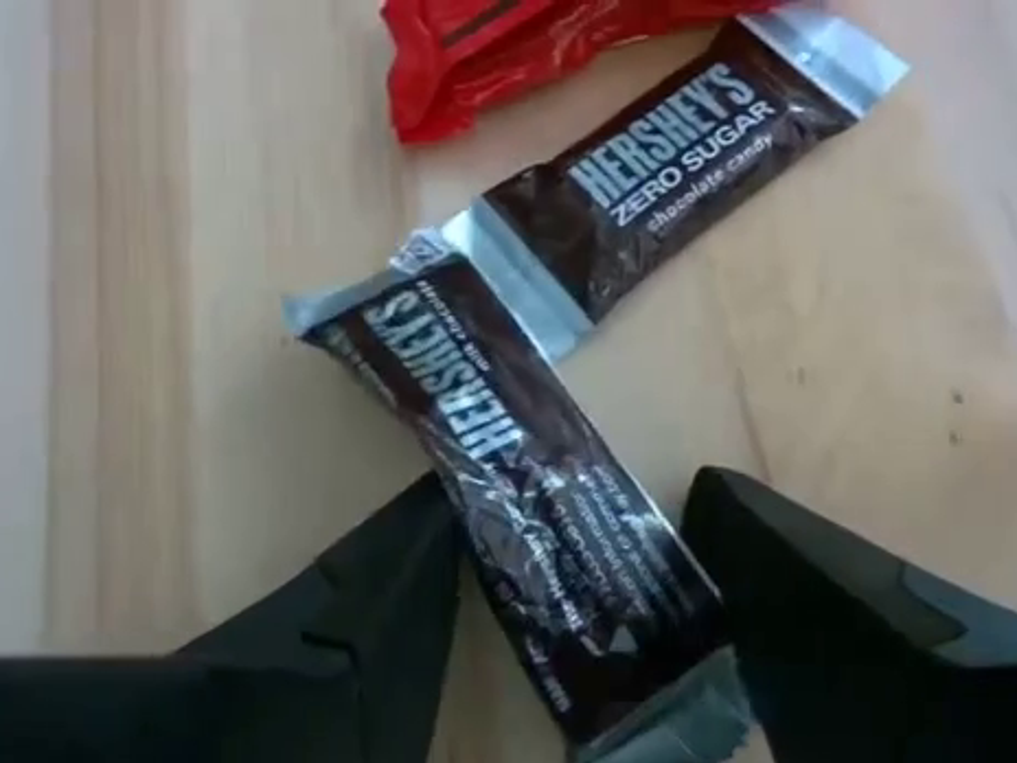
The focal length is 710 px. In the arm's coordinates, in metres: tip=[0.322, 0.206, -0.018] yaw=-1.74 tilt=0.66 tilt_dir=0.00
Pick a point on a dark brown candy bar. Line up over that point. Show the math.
Dark brown candy bar: at (494, 439)
Where the gripper would land: (604, 512)
Gap right in the picture ≈ -0.012 m
Gap up in the picture ≈ 0.005 m
Picture right, in the arm's axes = (cos(yaw), sin(yaw)) = (cos(-1.74), sin(-1.74)) = (-0.168, -0.986)
Picture up, in the arm's axes = (-sin(yaw), cos(yaw)) = (0.986, -0.168)
Move = gap right * picture right + gap up * picture up = -0.012 * (-0.168, -0.986) + 0.005 * (0.986, -0.168) = (0.007, 0.011) m
Target = tip + move = (0.322, 0.206) + (0.007, 0.011) = (0.329, 0.217) m
Length of the move = sqrt(0.007^2 + 0.011^2) = 0.013 m
Lined up already (within 0.02 m)? 0.013 < 0.02, so yes
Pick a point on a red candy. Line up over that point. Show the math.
Red candy: at (494, 33)
Where the gripper would land: (604, 512)
Gap right in the picture ≈ -0.015 m
Gap up in the picture ≈ 0.068 m
Picture right, in the arm's axes = (cos(yaw), sin(yaw)) = (cos(-1.74), sin(-1.74)) = (-0.168, -0.986)
Picture up, in the arm's axes = (-sin(yaw), cos(yaw)) = (0.986, -0.168)
Move = gap right * picture right + gap up * picture up = -0.015 * (-0.168, -0.986) + 0.068 * (0.986, -0.168) = (0.070, 0.003) m
Target = tip + move = (0.322, 0.206) + (0.070, 0.003) = (0.392, 0.209) m
Length of the move = sqrt(0.070^2 + 0.003^2) = 0.070 m
Lined up already (within 0.02 m)? 0.070 >= 0.02, so no
